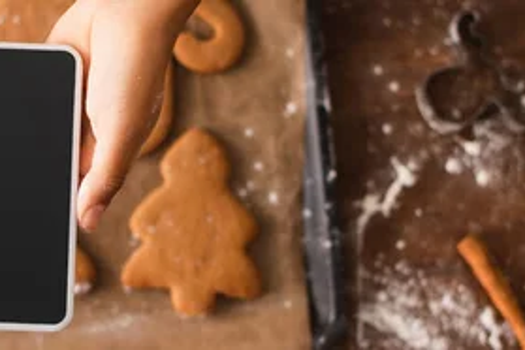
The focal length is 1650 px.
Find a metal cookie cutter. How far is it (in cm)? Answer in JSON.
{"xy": [480, 89], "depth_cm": 102.0}
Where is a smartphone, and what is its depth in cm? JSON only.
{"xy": [6, 185], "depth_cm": 82.5}
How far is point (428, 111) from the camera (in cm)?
100.8
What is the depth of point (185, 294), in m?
0.99
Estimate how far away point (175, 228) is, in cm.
99.6
